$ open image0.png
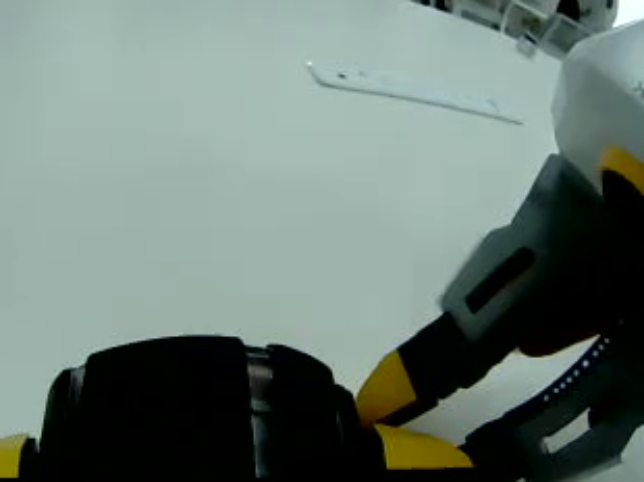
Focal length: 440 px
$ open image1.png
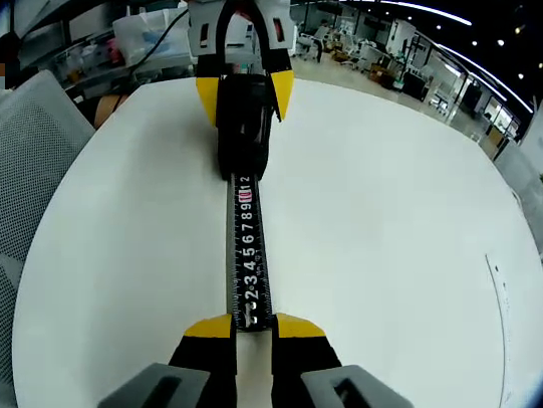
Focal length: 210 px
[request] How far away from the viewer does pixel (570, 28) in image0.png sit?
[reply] 307.7 cm
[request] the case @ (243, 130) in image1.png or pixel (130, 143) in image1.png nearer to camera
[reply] The case @ (243, 130) in image1.png
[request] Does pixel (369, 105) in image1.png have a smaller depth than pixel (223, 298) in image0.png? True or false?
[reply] False
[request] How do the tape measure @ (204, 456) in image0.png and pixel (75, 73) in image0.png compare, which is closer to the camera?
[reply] The tape measure @ (204, 456) in image0.png
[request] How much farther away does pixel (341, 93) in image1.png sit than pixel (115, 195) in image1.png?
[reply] 23.5 cm
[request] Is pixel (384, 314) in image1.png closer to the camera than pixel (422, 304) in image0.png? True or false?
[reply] True
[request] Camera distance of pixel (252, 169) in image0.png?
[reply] 27.9 cm
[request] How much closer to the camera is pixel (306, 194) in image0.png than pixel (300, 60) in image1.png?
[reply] 330.9 cm
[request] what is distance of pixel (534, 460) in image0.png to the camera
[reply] 11.2 cm
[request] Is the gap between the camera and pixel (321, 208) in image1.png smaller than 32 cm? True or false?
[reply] True
